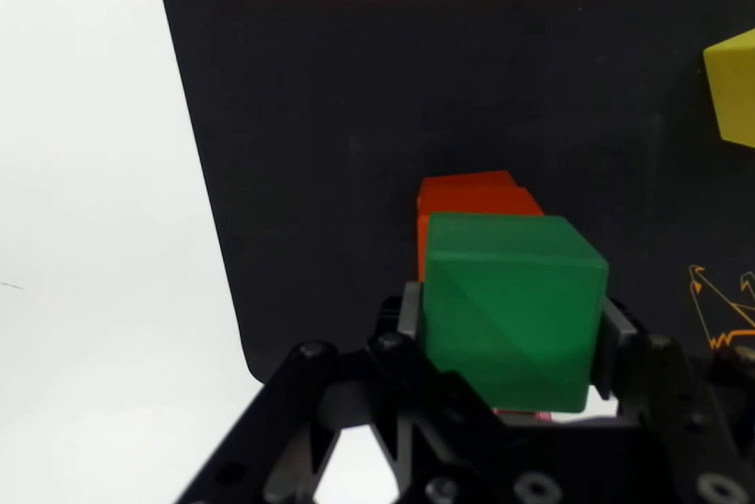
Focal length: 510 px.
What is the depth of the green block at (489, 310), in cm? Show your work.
Physical size ≈ 5.1 cm
Edges: (422, 306), (601, 317)
Size in the image = √((601 - 422)² + (317 - 306)²) = 179 px
Depth = focal length · physical size / size in the image = 510 · 5.1 / 179 = 14.5 cm
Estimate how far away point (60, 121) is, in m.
0.315
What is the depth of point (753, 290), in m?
0.317
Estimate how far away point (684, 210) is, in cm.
30.1
